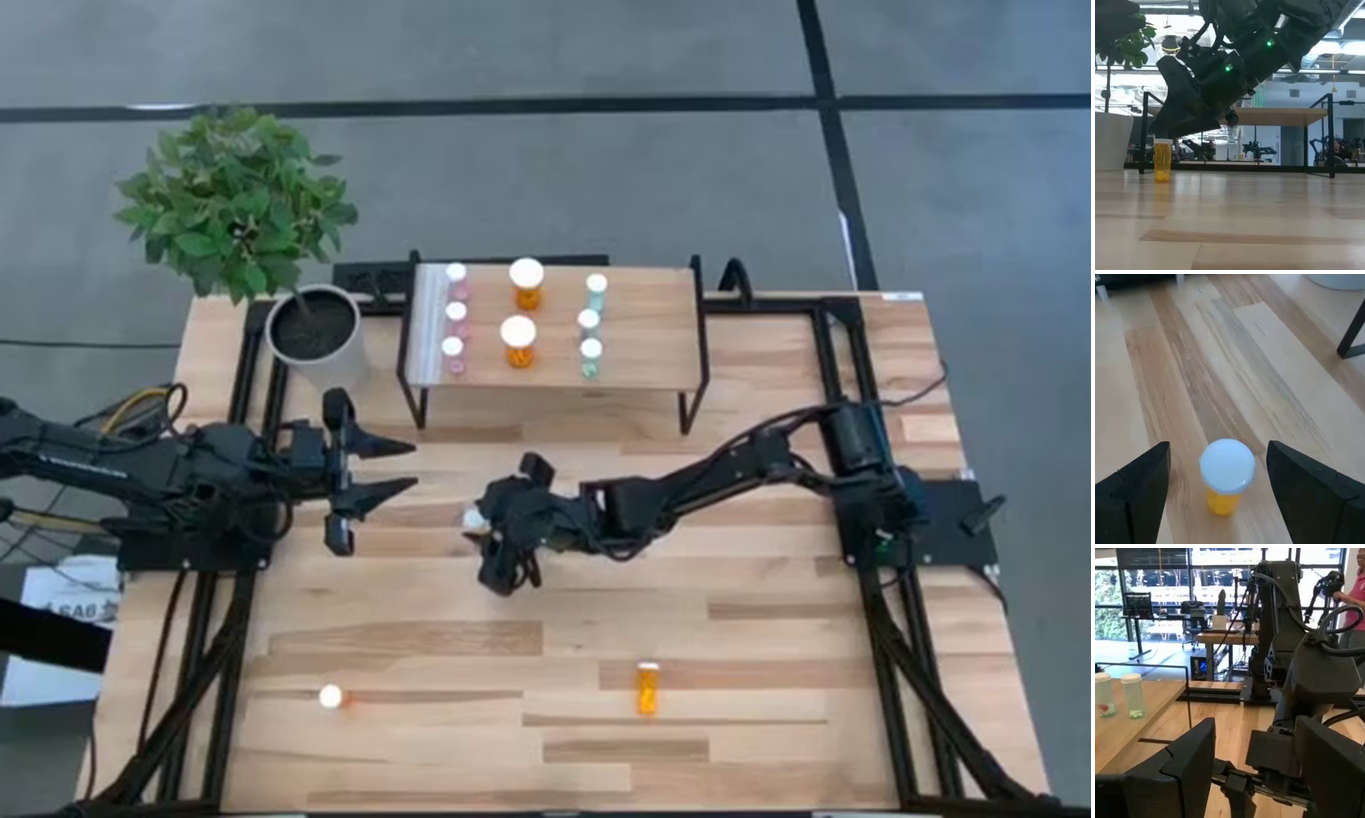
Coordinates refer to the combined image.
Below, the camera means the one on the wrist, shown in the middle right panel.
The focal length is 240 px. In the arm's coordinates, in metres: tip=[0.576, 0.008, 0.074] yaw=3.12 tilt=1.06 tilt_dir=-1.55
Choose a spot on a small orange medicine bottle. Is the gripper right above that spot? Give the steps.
Small orange medicine bottle: at (1227, 473)
Where the gripper would land: (1219, 460)
Error right in the image ~ 0.003 m
Error up in the image ~ -0.006 m
Image right, in the arm's axes = (cos(yaw), sin(yaw)) = (cos(3.12), sin(3.12)) = (-1.000, 0.022)
Image up, in the arm's axes = (-sin(yaw), cos(yaw)) = (-0.022, -1.000)
Move = error right * image right + error up * image up = 0.003 * (-1.000, 0.022) + (-0.006) * (-0.022, -1.000) = (-0.003, 0.006) m
Goal = tip + move = (0.576, 0.008) + (-0.003, 0.006) = (0.573, 0.014) m
Length of the move = sqrt((-0.003)**2 + 0.006**2) = 0.007 m
Lined up (within 0.02 m)? 0.007 < 0.02, so yes
